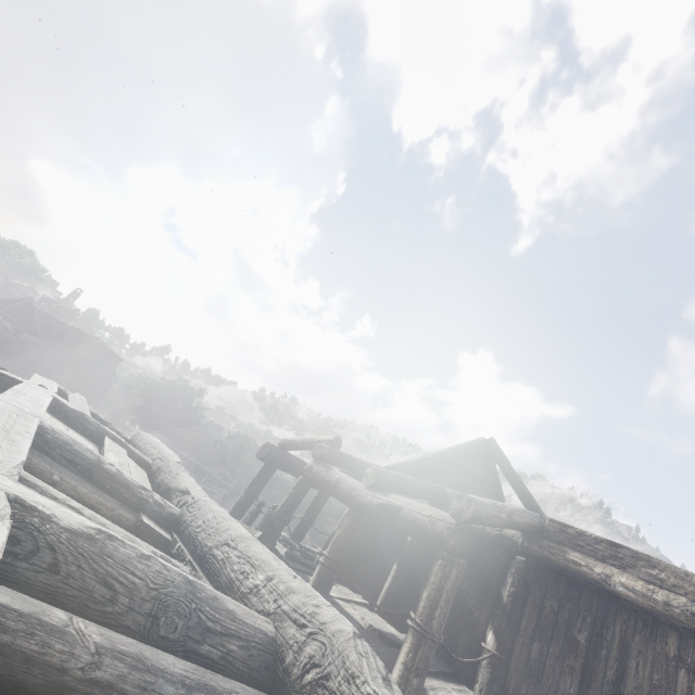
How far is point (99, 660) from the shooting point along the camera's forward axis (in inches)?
53.4

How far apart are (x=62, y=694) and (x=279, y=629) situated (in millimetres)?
1275

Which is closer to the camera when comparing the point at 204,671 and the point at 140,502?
the point at 204,671

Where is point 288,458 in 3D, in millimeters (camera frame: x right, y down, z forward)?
(-1851, 3481, 10867)

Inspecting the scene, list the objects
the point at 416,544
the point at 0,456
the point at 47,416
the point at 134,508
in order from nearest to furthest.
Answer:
the point at 0,456 → the point at 134,508 → the point at 47,416 → the point at 416,544

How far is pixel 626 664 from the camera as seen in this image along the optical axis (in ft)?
16.2

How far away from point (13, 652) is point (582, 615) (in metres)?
7.19

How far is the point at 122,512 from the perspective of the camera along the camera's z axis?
11.2ft

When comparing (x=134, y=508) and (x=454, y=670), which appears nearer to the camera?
(x=134, y=508)

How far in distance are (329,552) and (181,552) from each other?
4.10m

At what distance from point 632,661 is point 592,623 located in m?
0.55

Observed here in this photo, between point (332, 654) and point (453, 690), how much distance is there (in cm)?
529

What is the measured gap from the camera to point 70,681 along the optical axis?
129cm

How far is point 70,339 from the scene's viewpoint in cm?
4125

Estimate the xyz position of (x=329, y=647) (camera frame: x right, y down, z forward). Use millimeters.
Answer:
(-105, 1767, 2045)

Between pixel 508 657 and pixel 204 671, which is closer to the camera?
pixel 204 671

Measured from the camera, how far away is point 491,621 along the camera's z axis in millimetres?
6203

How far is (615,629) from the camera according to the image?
520cm

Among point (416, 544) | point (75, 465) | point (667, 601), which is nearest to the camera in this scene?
point (75, 465)

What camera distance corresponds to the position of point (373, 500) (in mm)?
6738

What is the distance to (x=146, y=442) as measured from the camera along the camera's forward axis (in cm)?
675

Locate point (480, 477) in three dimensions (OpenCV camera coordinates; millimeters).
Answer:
(5228, 5100, 13656)

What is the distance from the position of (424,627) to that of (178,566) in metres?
3.65
